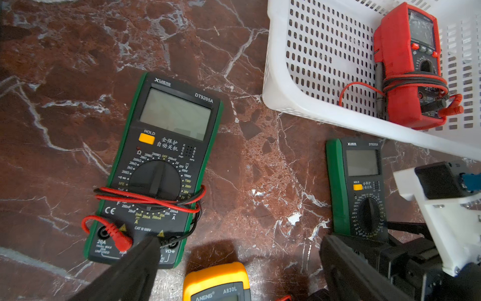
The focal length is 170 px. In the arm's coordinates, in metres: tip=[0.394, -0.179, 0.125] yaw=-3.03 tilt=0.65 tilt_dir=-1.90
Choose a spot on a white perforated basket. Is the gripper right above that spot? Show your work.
White perforated basket: at (319, 46)
Going straight down, the gripper lands at: (210, 205)
Gap right in the picture ≈ 0.162 m
Gap up in the picture ≈ 0.215 m
Picture right, in the arm's axes = (cos(yaw), sin(yaw)) = (cos(-3.03), sin(-3.03)) = (-0.994, -0.111)
Picture up, in the arm's axes = (-sin(yaw), cos(yaw)) = (0.111, -0.994)
Move = gap right · picture right + gap up · picture up = 0.162 · (-0.994, -0.111) + 0.215 · (0.111, -0.994) = (-0.137, -0.232) m
Target = tip + move = (0.394, -0.179) + (-0.137, -0.232) = (0.257, -0.411) m
Length of the move = √((-0.137)² + (-0.232)²) = 0.269 m
Lined up (within 0.02 m)? 0.269 ≥ 0.02, so no
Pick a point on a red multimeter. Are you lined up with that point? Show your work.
Red multimeter: at (406, 35)
Going straight down, the gripper lands at: (210, 205)
Gap right in the picture ≈ 0.269 m
Gap up in the picture ≈ 0.218 m
Picture right, in the arm's axes = (cos(yaw), sin(yaw)) = (cos(-3.03), sin(-3.03)) = (-0.994, -0.111)
Picture up, in the arm's axes = (-sin(yaw), cos(yaw)) = (0.111, -0.994)
Move = gap right · picture right + gap up · picture up = 0.269 · (-0.994, -0.111) + 0.218 · (0.111, -0.994) = (-0.243, -0.247) m
Target = tip + move = (0.394, -0.179) + (-0.243, -0.247) = (0.151, -0.426) m
Length of the move = √((-0.243)² + (-0.247)²) = 0.346 m
Lined up (within 0.02 m)? 0.346 ≥ 0.02, so no
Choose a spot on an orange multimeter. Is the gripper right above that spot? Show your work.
Orange multimeter: at (219, 282)
Going straight down, the gripper lands at: (210, 205)
Gap right in the picture ≈ 0.007 m
Gap up in the picture ≈ -0.067 m
Picture right, in the arm's axes = (cos(yaw), sin(yaw)) = (cos(-3.03), sin(-3.03)) = (-0.994, -0.111)
Picture up, in the arm's axes = (-sin(yaw), cos(yaw)) = (0.111, -0.994)
Move = gap right · picture right + gap up · picture up = 0.007 · (-0.994, -0.111) + (-0.067) · (0.111, -0.994) = (-0.014, 0.066) m
Target = tip + move = (0.394, -0.179) + (-0.014, 0.066) = (0.380, -0.113) m
Length of the move = √((-0.014)² + 0.066²) = 0.067 m
Lined up (within 0.02 m)? 0.067 ≥ 0.02, so no
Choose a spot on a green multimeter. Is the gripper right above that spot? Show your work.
Green multimeter: at (354, 168)
Going straight down, the gripper lands at: (210, 205)
Gap right in the picture ≈ 0.199 m
Gap up in the picture ≈ 0.040 m
Picture right, in the arm's axes = (cos(yaw), sin(yaw)) = (cos(-3.03), sin(-3.03)) = (-0.994, -0.111)
Picture up, in the arm's axes = (-sin(yaw), cos(yaw)) = (0.111, -0.994)
Move = gap right · picture right + gap up · picture up = 0.199 · (-0.994, -0.111) + 0.040 · (0.111, -0.994) = (-0.193, -0.062) m
Target = tip + move = (0.394, -0.179) + (-0.193, -0.062) = (0.201, -0.241) m
Length of the move = √((-0.193)² + (-0.062)²) = 0.203 m
Lined up (within 0.02 m)? 0.203 ≥ 0.02, so no
